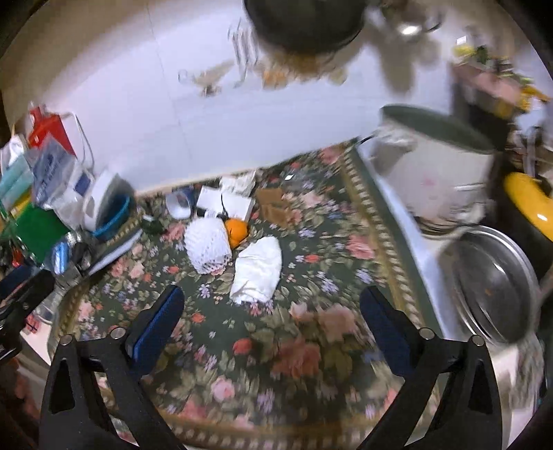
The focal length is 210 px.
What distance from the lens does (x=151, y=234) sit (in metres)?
0.45

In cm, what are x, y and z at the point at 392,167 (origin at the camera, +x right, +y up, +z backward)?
(21.0, 10.6, -31.2)

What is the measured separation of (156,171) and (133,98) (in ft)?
0.71

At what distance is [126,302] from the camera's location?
325 millimetres

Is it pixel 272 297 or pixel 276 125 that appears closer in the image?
pixel 272 297

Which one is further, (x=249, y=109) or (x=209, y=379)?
(x=249, y=109)

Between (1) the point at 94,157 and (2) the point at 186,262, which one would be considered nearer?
(2) the point at 186,262

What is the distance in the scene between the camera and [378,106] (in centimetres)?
39.2

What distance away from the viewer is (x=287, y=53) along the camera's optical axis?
325mm

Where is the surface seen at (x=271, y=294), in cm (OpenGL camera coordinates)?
(0.1, -9.6, -29.9)

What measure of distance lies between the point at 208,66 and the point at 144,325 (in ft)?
1.55

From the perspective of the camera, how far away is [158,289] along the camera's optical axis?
341 mm

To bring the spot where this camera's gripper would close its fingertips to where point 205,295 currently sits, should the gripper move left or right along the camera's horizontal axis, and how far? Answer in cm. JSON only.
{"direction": "left", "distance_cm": 10.6}

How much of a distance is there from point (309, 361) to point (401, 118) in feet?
1.29

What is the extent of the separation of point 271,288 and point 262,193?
21.0 centimetres

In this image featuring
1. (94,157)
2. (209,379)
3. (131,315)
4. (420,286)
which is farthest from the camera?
(94,157)

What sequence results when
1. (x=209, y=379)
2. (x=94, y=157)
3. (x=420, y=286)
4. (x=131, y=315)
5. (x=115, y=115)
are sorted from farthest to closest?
(x=94, y=157)
(x=115, y=115)
(x=131, y=315)
(x=420, y=286)
(x=209, y=379)

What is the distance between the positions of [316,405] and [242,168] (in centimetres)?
50.7

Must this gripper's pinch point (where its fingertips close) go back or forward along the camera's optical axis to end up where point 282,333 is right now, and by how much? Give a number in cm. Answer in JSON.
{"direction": "forward", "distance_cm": 13.1}

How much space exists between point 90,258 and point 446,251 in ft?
2.36

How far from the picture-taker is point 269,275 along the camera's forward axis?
1.025 feet

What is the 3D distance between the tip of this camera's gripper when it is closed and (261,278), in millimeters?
184

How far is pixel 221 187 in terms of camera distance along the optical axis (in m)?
0.50

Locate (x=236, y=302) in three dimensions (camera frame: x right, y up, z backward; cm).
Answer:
(-5.0, -11.0, -30.3)

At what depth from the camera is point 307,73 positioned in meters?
0.35

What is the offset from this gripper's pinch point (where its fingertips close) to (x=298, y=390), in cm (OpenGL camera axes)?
(3.3, -15.9, -7.1)

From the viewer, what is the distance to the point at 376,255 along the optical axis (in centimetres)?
31.8
